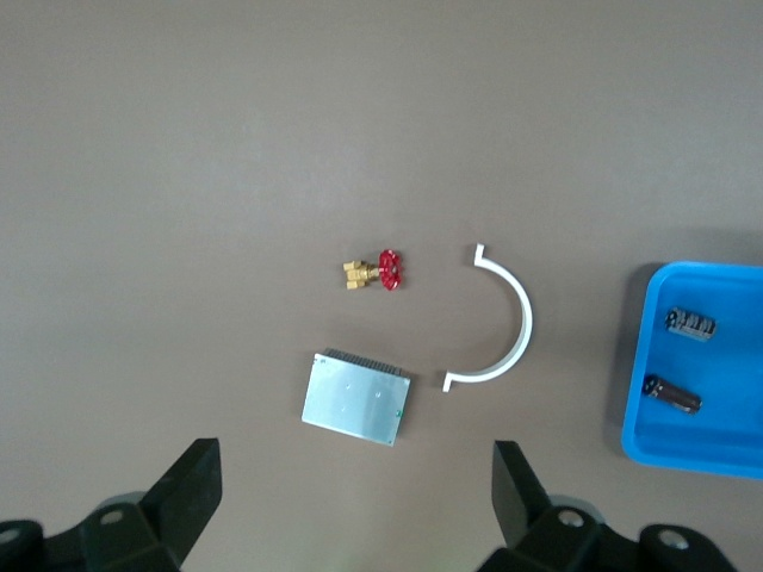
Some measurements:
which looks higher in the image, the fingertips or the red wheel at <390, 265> The red wheel at <390, 265>.
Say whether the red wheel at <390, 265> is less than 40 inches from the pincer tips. Yep.
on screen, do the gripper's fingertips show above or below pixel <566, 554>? Above.
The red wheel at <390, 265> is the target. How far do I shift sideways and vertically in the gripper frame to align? Right: 0.6 inches and up: 2.3 inches.
